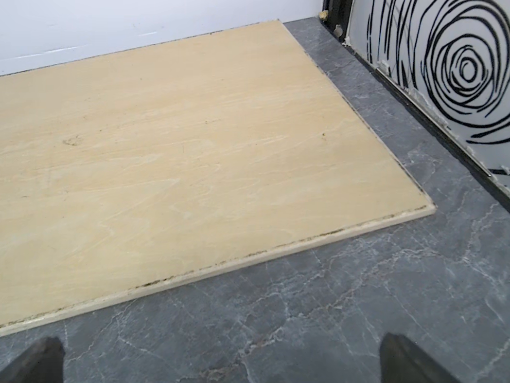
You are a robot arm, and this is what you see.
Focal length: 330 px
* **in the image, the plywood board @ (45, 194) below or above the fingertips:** Above.
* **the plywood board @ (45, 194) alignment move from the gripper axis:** 14 cm left, then 5 cm down.
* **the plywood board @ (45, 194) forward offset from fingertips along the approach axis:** 16 cm.
